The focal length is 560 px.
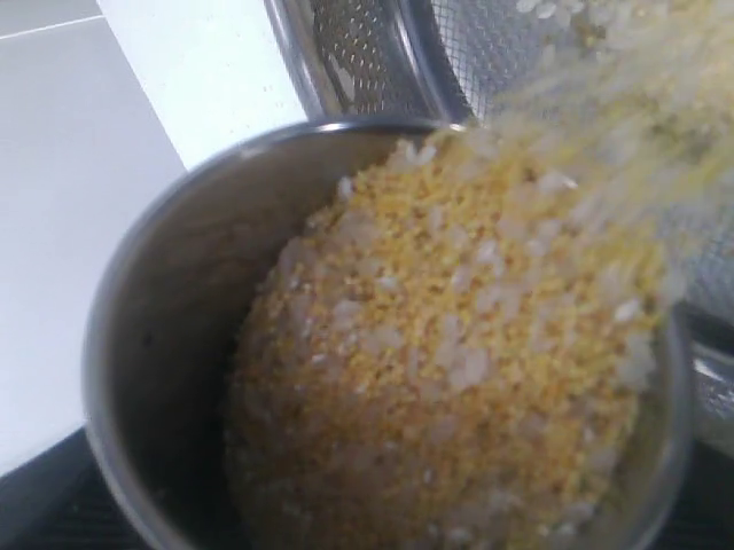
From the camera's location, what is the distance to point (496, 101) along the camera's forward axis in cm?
17.7

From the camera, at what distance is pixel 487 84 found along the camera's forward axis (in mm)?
177

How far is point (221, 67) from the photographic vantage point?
330 mm

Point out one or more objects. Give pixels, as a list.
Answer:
- cup [149, 344]

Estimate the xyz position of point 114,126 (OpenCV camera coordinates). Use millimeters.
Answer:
(-310, -152, 702)

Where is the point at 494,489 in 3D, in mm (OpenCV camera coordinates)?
(16, 29, 69)

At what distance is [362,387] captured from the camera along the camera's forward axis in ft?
0.244

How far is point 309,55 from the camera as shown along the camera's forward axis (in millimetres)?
162

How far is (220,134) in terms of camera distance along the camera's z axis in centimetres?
37.6

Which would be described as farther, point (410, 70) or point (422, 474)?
point (410, 70)

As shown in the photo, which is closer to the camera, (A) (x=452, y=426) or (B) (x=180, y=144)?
(A) (x=452, y=426)

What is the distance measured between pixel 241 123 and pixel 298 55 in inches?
7.46

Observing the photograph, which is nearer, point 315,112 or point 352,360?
point 352,360

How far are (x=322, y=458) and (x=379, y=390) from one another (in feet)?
0.037

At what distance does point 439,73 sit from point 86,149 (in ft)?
2.072

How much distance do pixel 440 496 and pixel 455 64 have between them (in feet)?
0.475

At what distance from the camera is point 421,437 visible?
70mm

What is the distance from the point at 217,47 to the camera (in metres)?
0.323
